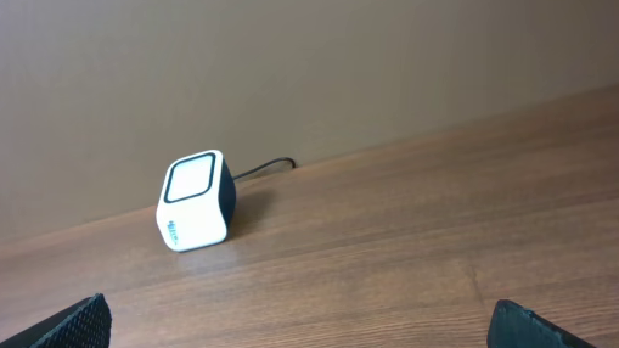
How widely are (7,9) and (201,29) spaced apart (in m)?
0.29

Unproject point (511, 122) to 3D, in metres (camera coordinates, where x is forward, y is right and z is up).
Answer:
(0.556, 0.282, 0.072)

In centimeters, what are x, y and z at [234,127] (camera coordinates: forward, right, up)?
(62.4, -12.0, 7.4)

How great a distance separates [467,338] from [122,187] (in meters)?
0.61

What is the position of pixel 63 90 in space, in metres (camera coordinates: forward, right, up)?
(0.609, -0.388, 0.132)

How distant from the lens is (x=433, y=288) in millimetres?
337

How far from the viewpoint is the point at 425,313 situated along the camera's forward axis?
1.037 feet

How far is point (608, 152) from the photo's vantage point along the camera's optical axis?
42.8 cm

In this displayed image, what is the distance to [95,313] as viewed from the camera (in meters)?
0.09

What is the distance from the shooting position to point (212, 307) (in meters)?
0.40

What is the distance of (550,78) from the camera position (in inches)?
22.13

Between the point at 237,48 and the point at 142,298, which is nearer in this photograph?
the point at 142,298

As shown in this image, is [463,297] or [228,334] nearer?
[463,297]

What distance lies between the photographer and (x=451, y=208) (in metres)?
0.43

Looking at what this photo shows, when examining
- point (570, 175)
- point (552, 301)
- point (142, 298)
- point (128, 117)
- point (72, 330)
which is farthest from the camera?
point (128, 117)

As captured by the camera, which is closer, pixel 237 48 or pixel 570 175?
pixel 570 175

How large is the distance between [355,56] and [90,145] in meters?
0.46

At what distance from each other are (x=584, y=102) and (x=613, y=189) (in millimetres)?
217

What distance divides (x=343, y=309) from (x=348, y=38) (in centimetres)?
37.0

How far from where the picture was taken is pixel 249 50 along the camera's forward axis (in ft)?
1.86

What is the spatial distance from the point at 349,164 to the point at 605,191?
1.024ft

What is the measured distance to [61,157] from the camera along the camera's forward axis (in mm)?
667

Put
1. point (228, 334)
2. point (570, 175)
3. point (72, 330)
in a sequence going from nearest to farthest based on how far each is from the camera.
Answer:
point (72, 330) → point (228, 334) → point (570, 175)
